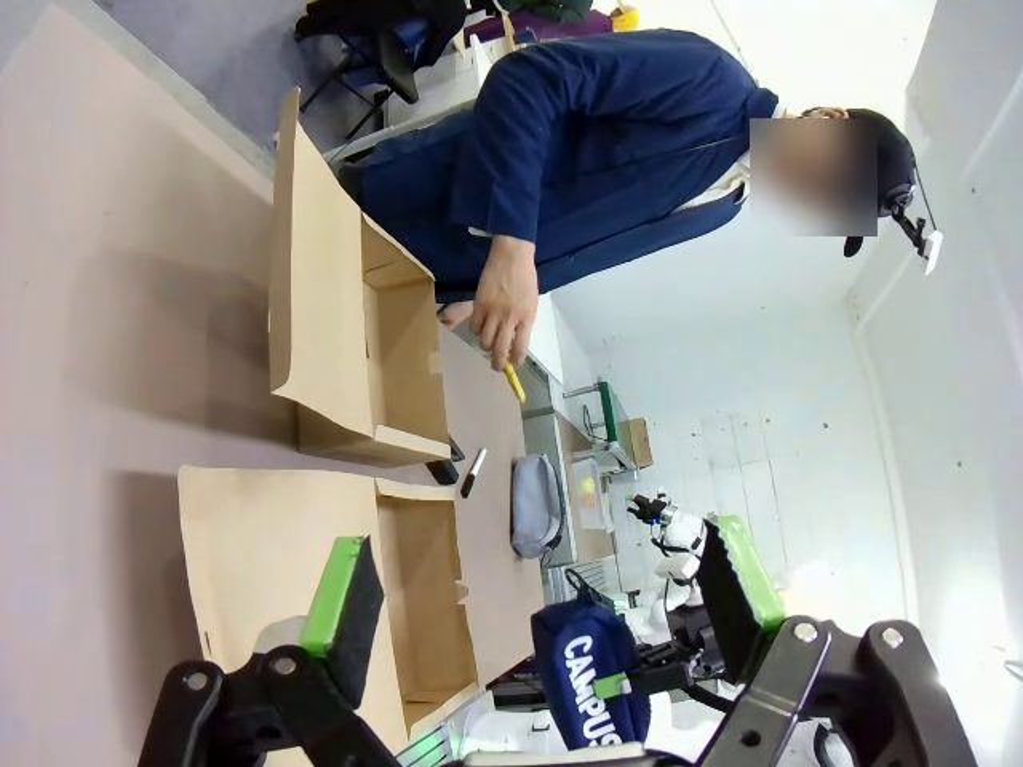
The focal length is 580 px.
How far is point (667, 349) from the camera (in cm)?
390.1
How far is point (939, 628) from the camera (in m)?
2.58
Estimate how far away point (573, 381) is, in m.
2.53
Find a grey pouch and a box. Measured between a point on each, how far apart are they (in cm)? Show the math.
Grey pouch: at (537, 510), depth ≈ 114.1 cm
Box: at (354, 310), depth ≈ 51.4 cm
Offset in the image plane ≈ 36.8 cm
Depth offset = 114.1 - 51.4 = 62.7 cm
Total distance = √(offset in the image plane² + depth offset²) = √(36.8² + 62.7²) = 72.7 cm
